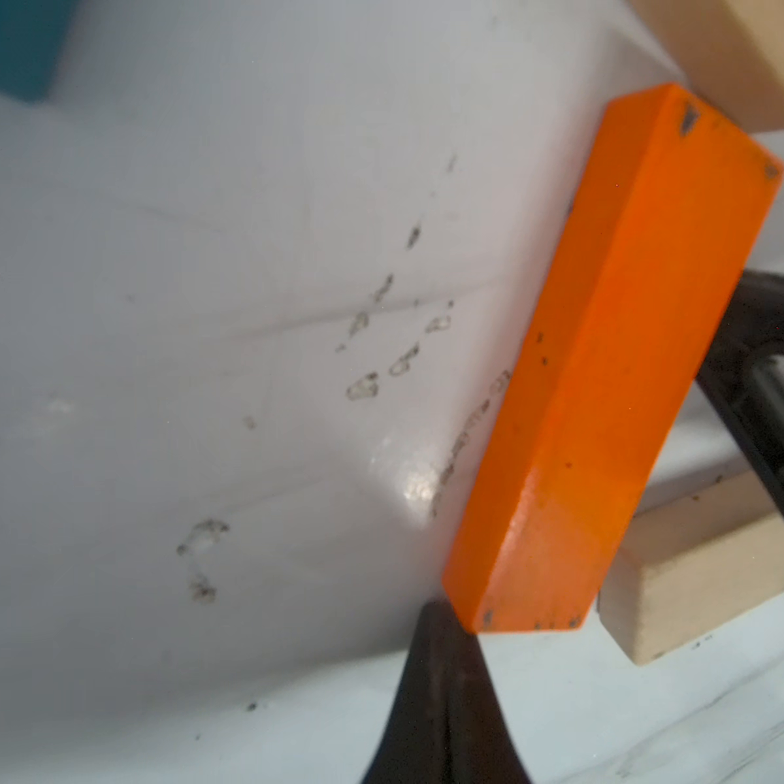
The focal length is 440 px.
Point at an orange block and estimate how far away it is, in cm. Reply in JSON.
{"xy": [679, 259], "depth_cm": 7.0}
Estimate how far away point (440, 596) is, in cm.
9.5
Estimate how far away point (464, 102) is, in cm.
6.2
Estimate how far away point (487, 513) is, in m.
0.082
